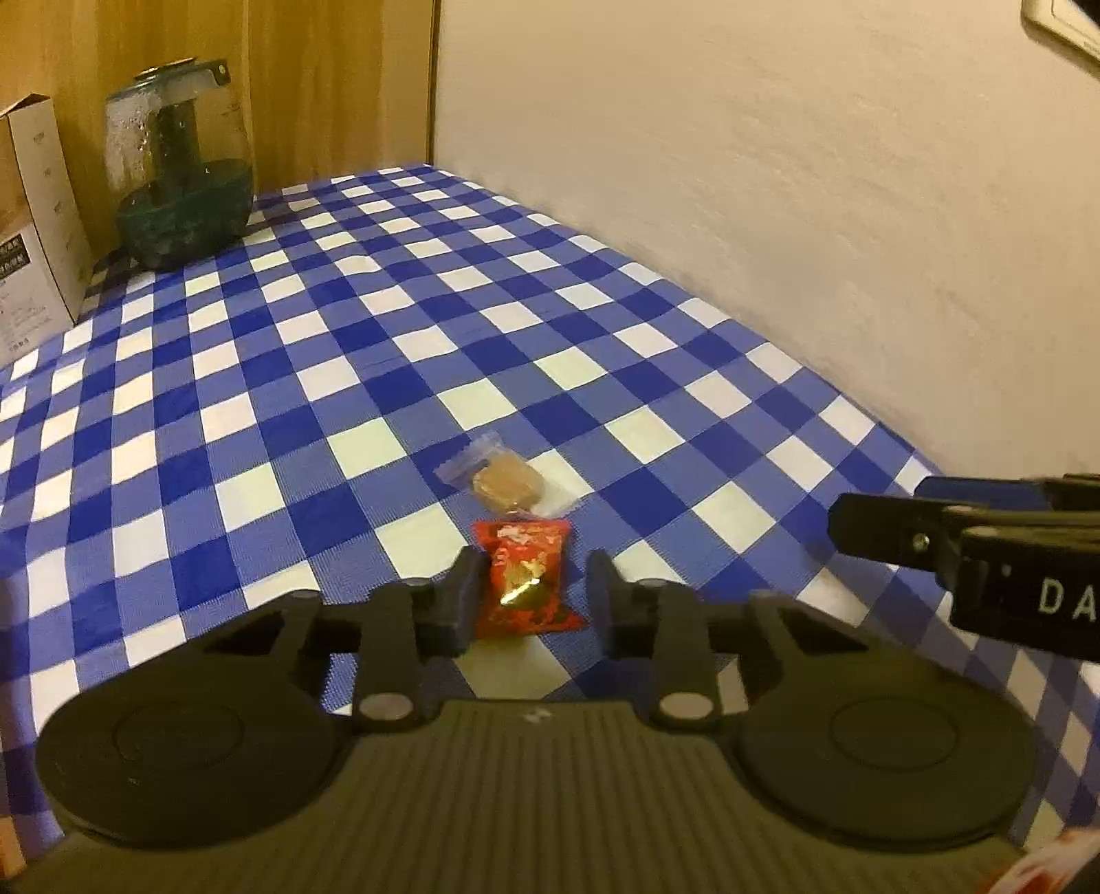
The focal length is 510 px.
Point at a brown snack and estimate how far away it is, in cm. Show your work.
Location: (506, 485)
Opposite edges: (485, 465), (531, 506)
Size in pixels = sqrt((531 - 485)^2 + (506 - 465)^2) = 62 px
True size ≈ 2.3 cm
Depth = focal length * true size / size in pixels = 510 * 2.3 / 62 = 18.9 cm
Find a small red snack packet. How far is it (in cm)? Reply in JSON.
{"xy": [521, 603], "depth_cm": 14.7}
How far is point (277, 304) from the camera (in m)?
0.284
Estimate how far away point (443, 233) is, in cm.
36.7
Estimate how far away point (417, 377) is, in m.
0.242
